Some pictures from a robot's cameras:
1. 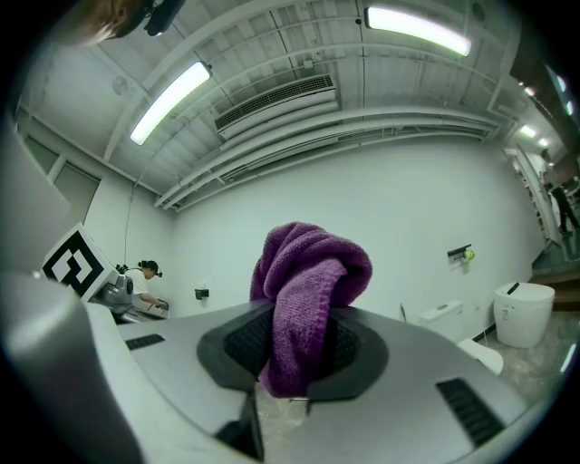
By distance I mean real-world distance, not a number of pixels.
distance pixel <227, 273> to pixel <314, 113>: 2.0m
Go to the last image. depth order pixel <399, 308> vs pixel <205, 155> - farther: pixel <205, 155>
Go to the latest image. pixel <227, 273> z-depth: 1.5m
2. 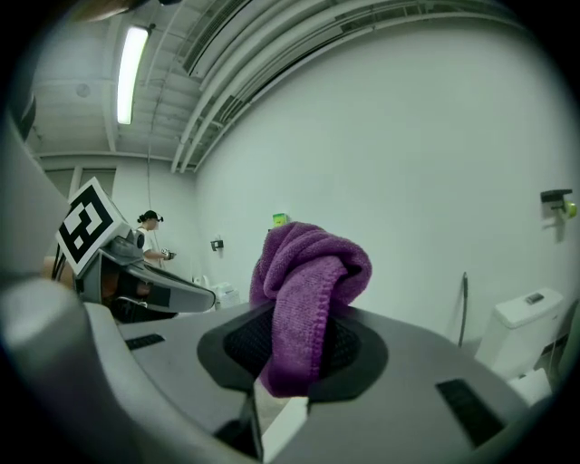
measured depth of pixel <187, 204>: 2.2m
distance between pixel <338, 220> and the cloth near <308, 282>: 0.7m
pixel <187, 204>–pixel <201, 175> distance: 0.6m
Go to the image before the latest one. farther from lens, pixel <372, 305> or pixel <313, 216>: pixel <313, 216>
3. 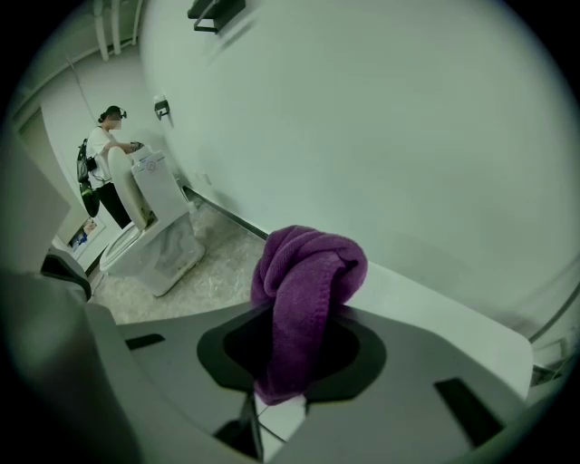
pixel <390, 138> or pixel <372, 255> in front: pixel <390, 138>
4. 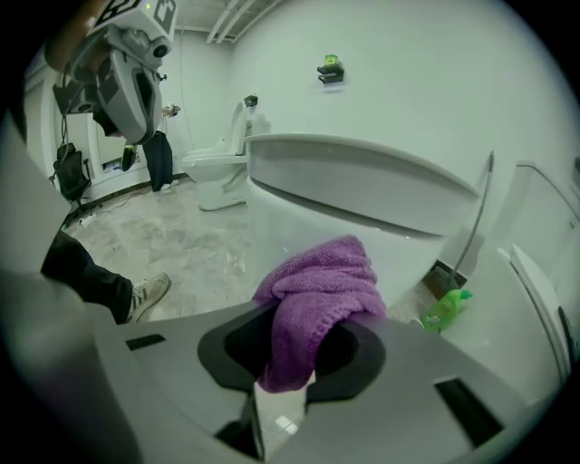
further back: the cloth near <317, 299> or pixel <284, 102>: pixel <284, 102>
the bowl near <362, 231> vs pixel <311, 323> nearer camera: pixel <311, 323>
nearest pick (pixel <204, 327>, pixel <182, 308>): pixel <204, 327>
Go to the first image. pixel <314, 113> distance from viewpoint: 1.1m
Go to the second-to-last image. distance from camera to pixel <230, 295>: 0.6m
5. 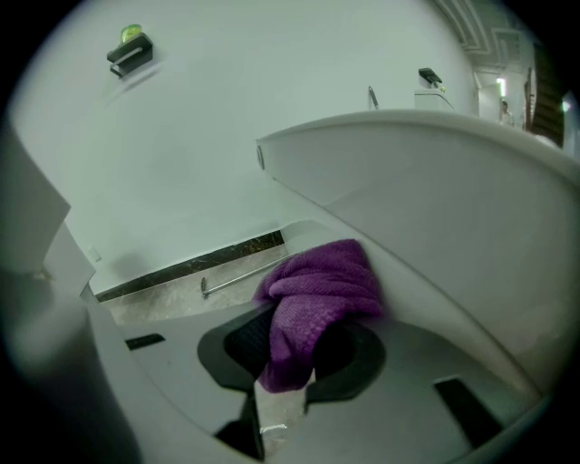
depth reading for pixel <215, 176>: 0.5m
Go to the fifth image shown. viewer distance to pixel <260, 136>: 0.5m
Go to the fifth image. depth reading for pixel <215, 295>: 0.5m
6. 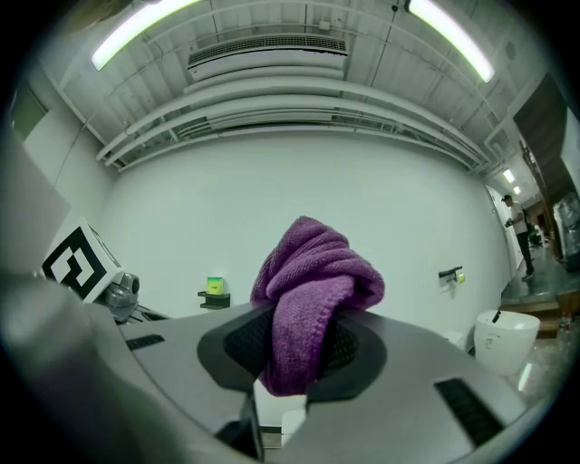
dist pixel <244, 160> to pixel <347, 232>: 1.0m
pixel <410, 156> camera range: 1.2m
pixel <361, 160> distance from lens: 1.1m
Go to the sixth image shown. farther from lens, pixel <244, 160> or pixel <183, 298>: pixel <244, 160>
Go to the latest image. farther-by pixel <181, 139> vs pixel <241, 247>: 0.2m
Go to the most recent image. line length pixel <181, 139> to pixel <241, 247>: 1.4m
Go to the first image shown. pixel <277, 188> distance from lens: 1.6m
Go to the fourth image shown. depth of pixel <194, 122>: 1.4m
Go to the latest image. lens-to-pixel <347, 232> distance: 0.9m
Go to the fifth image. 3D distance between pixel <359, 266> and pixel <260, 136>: 0.6m
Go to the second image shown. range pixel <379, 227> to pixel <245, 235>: 1.2m
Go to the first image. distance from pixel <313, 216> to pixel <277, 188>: 0.6m
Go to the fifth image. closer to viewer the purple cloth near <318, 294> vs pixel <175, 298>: the purple cloth near <318, 294>
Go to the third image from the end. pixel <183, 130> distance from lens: 1.4m
